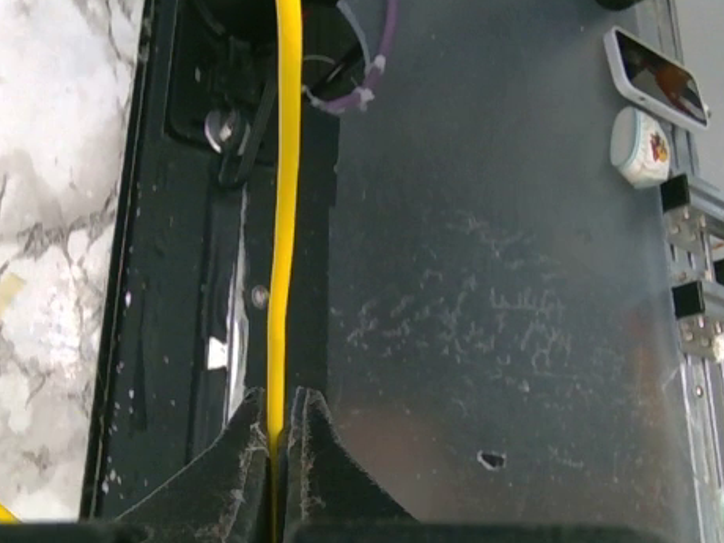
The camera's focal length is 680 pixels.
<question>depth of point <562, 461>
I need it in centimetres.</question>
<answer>around 50.2 centimetres</answer>
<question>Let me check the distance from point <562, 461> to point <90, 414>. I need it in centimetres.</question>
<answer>around 34.3 centimetres</answer>
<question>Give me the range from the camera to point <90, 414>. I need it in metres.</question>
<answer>around 0.310 metres</answer>
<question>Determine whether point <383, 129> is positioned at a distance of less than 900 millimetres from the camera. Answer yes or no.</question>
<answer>yes</answer>
